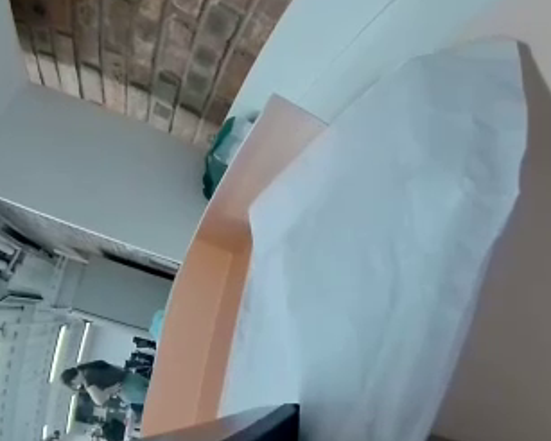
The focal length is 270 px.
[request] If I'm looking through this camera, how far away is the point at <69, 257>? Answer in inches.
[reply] 105.5 in.
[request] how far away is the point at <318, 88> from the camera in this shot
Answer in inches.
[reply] 13.8 in.
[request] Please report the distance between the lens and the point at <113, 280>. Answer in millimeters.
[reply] 2231 mm.
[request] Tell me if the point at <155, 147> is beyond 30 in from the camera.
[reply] No.
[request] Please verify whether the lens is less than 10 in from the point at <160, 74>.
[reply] No.
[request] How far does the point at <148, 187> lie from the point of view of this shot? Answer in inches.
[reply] 19.6 in.
